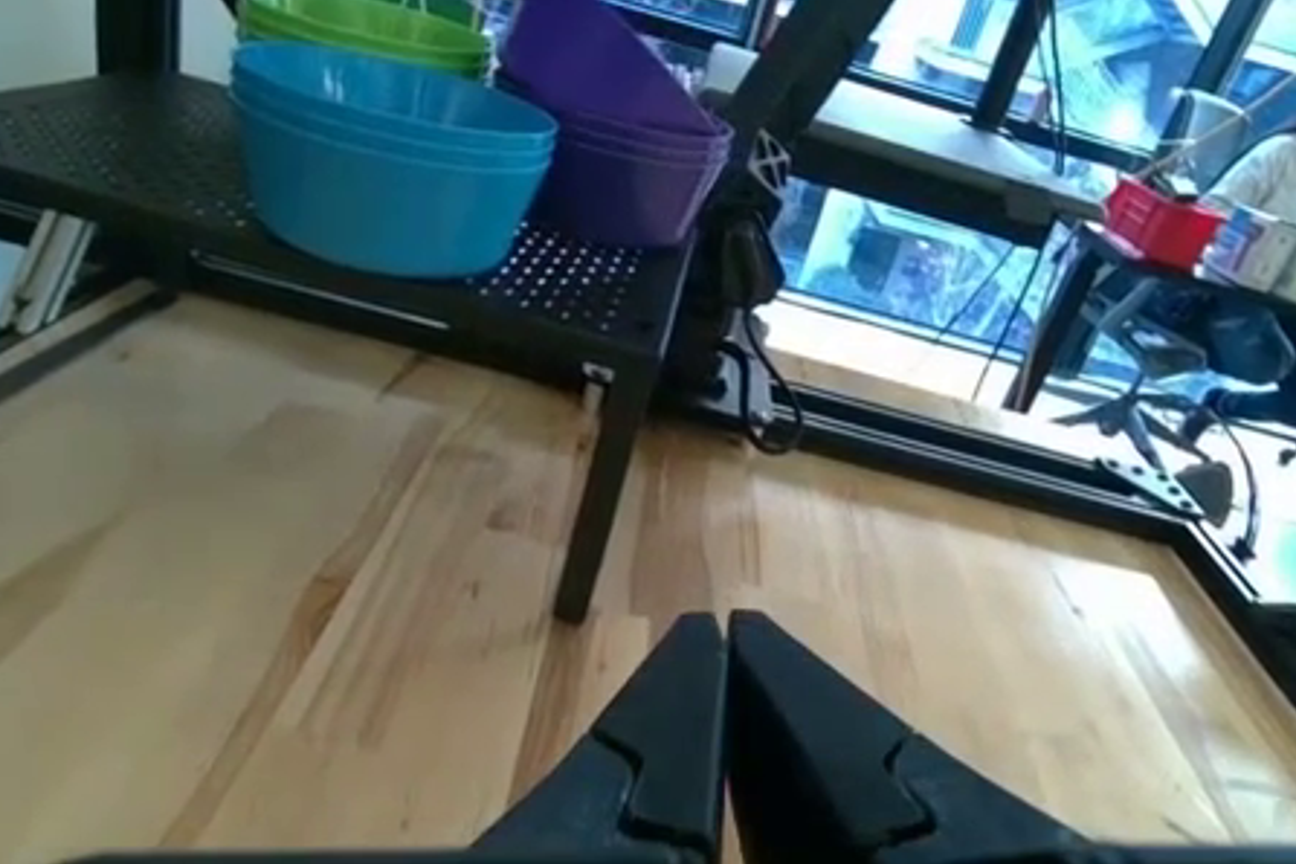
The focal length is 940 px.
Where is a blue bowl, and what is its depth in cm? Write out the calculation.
Location: (401, 216)
Endpoints: (248, 176), (515, 229)
Size in pixels = √((515 − 248)² + (229 − 176)²) = 272 px
True size ≈ 9.5 cm
Distance from the camera = focal length × true size / size in pixels = 940 × 9.5 / 272 = 32.8 cm
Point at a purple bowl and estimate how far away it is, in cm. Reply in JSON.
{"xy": [581, 62], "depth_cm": 41.2}
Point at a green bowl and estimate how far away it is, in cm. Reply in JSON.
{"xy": [369, 18], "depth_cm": 44.0}
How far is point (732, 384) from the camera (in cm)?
63.5
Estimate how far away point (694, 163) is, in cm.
43.6
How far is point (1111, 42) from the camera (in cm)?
312.1
